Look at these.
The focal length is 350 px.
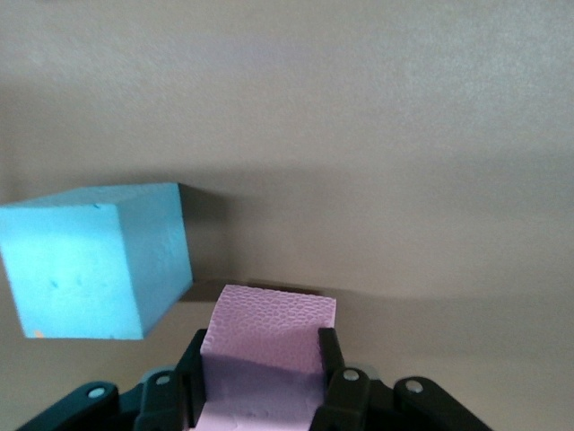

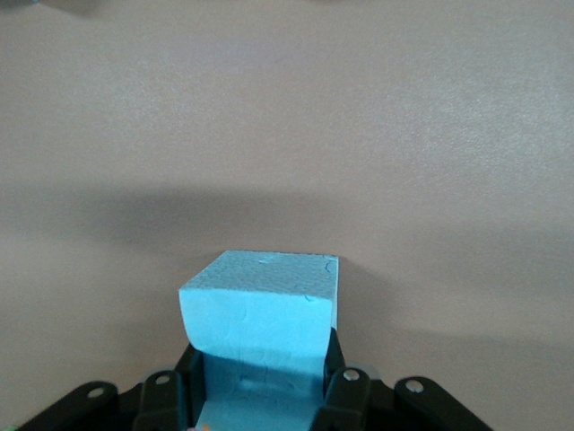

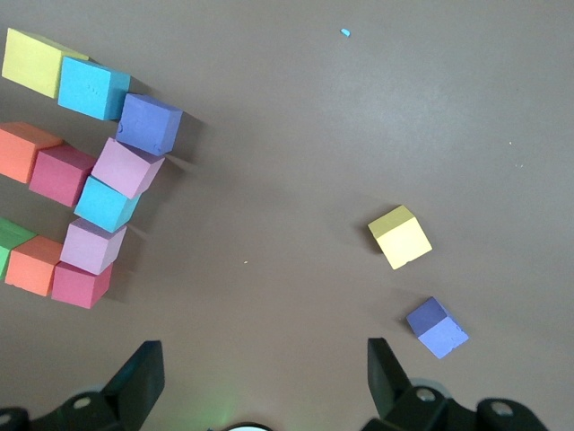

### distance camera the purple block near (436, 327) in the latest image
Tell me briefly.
That's 53.8 cm.

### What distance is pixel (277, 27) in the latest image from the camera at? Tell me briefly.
Pixel (277, 27) in the latest image sits about 46.1 cm away.

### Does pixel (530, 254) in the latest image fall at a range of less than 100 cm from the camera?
Yes

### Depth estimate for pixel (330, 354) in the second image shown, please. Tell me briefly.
It's roughly 13.1 cm from the lens.

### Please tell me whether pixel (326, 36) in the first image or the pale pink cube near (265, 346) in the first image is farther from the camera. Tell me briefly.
I think pixel (326, 36) in the first image.

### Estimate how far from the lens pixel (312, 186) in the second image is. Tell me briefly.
Maybe 17.7 cm.

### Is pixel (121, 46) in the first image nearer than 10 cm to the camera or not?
No

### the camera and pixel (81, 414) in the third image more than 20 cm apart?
No

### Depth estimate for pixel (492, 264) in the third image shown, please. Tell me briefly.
Depth: 56.7 cm.

